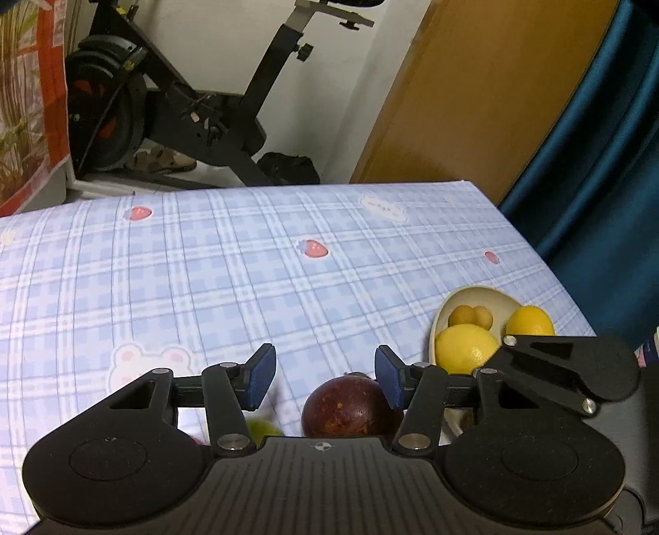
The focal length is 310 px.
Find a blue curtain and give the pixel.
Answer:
(597, 156)

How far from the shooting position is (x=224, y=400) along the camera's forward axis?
0.252 feet

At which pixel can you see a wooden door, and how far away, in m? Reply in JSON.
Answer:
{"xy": [473, 95], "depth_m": 0.416}

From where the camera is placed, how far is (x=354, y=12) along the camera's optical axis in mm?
544

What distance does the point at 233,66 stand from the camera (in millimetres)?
860

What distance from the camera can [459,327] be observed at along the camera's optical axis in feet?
0.700

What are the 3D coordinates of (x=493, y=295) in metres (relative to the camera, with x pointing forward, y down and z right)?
(0.289, 0.021, 0.173)

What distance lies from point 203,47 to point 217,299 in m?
1.050

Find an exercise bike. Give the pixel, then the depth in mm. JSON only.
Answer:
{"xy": [231, 119], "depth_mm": 770}

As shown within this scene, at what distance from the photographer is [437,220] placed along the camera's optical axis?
0.395 meters

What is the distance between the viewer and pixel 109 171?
85.8 centimetres

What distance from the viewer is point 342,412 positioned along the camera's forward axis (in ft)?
0.417

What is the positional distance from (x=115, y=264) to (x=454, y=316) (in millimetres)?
293

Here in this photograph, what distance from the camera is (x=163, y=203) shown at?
10.52 inches

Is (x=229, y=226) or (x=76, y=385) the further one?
(x=229, y=226)

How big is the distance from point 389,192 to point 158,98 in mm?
760

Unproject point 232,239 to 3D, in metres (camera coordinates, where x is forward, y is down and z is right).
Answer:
(0.264, -0.032, -0.084)

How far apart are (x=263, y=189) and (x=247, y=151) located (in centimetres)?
64.1

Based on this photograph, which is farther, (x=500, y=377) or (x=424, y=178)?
(x=424, y=178)

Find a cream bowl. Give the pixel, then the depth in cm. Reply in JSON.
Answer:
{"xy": [473, 294], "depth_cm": 28.1}

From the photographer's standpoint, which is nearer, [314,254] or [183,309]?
[183,309]
